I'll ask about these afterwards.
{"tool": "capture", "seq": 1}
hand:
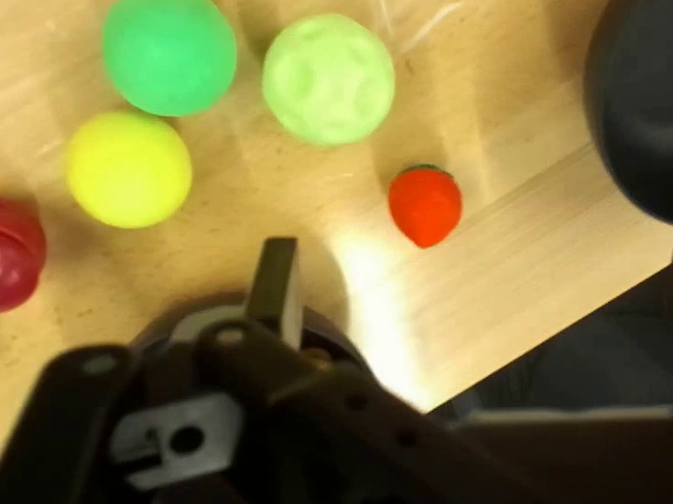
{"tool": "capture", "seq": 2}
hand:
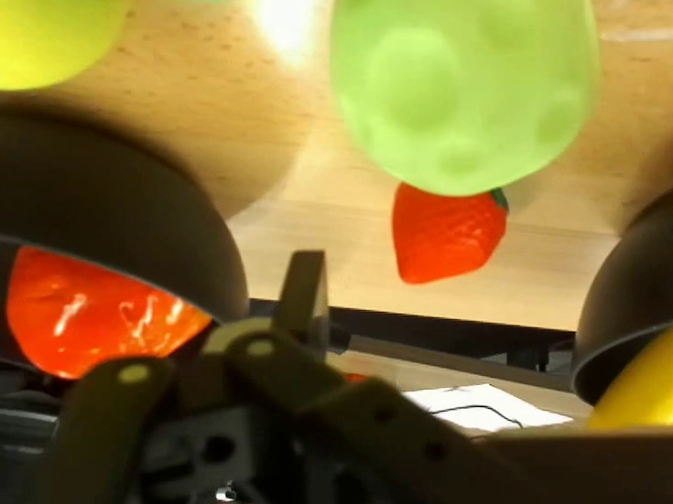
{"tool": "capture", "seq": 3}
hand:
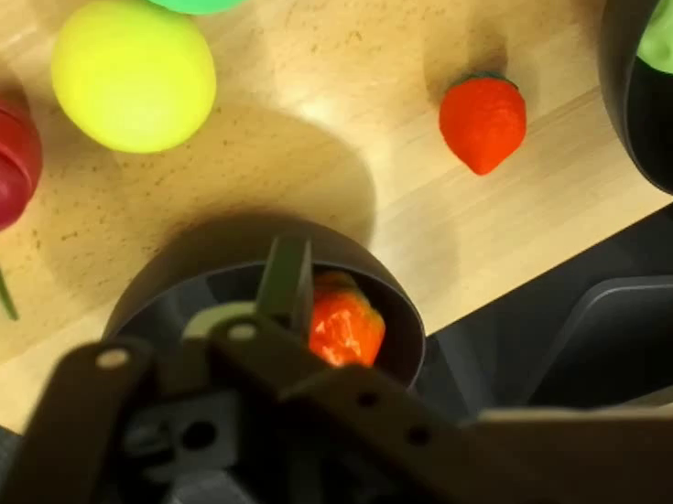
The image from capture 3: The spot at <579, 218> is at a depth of 16.1 inches.
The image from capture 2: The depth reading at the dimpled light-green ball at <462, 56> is 5.1 inches.
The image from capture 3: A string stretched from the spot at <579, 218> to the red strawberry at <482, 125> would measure 5.3 inches.
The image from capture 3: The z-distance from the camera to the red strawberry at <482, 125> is 12.2 inches.
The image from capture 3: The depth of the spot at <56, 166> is 12.6 inches.
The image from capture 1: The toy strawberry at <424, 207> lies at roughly 14.6 inches from the camera.
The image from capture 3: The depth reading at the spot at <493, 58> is 12.8 inches.
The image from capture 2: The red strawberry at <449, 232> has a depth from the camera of 9.1 inches.
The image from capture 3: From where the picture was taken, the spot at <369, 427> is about 3.3 inches away.
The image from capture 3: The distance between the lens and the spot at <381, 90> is 12.8 inches.
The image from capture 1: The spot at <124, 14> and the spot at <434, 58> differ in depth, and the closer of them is the spot at <124, 14>.
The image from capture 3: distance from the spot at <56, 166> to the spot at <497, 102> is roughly 8.1 inches
